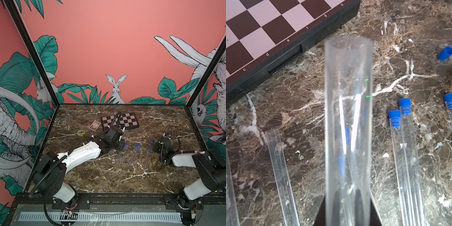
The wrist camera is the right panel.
the point at (241, 192) depth (from camera) (millimetres): 190
spatial distance the point at (284, 153) to the point at (241, 192) (millimetres): 60
the point at (322, 28) z-depth (millimetres): 225
the point at (271, 152) camera depth (millimetres): 199
lens-to-point at (273, 23) distance (millimetres): 212
distance camera to the point at (230, 15) (millimetres): 209
